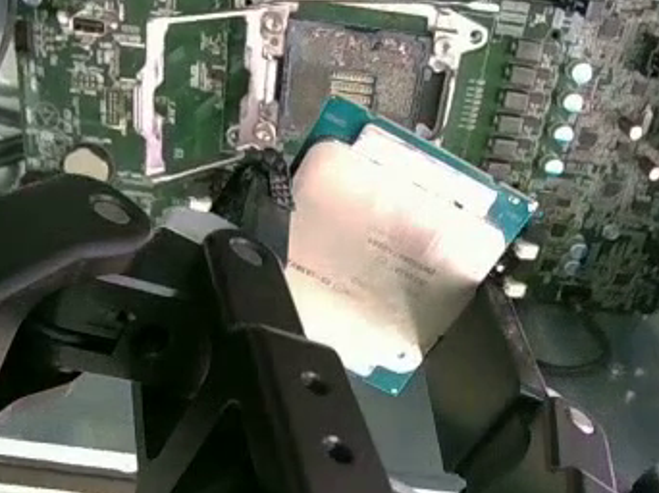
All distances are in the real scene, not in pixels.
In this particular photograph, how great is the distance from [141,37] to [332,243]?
0.208 metres

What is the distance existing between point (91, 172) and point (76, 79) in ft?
0.132

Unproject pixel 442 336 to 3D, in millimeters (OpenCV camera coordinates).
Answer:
(24, 19, 162)

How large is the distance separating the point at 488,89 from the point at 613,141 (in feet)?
0.200

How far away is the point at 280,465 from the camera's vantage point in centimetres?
7.6

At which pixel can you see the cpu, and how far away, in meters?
(407,241), 0.152 meters

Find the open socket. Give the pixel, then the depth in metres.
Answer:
(347, 70), 0.326 metres

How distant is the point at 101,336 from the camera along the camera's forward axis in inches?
4.16

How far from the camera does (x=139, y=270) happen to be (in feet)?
0.359

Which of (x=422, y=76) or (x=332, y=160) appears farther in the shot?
(x=422, y=76)

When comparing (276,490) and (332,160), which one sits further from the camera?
(332,160)

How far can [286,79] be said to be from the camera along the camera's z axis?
327 millimetres

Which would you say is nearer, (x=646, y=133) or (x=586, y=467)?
(x=586, y=467)

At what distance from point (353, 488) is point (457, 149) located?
0.915 ft

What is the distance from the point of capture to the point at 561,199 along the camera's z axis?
351mm

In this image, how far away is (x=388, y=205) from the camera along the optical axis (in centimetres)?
14.8

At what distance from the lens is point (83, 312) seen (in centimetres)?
10.3

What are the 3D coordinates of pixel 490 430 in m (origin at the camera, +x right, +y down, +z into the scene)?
(0.028, 0.032, 0.131)

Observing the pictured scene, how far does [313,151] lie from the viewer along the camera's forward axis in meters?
0.144
